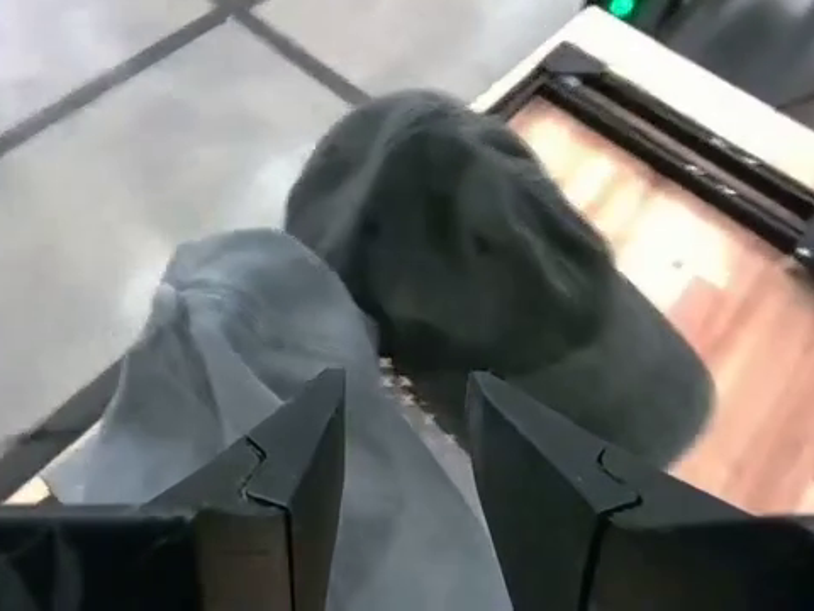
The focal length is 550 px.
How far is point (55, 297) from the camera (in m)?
1.402
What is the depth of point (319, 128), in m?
1.729
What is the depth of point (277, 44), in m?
1.905
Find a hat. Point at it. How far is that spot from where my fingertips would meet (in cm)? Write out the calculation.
Where the fingertips would meet: at (410, 405), depth ≈ 11.0 cm
Hat: at (433, 213), depth ≈ 28.8 cm
Ahead = object depth − fingertip depth = 28.8 − 11.0 = 17.8 cm
Right of the fingertips ≈ 2.8 cm
Down from the fingertips ≈ -7.0 cm
Straight-line distance = √(ahead² + right² + down²) = √(17.8² + 2.8² + (-7.0)²) = 19.3 cm
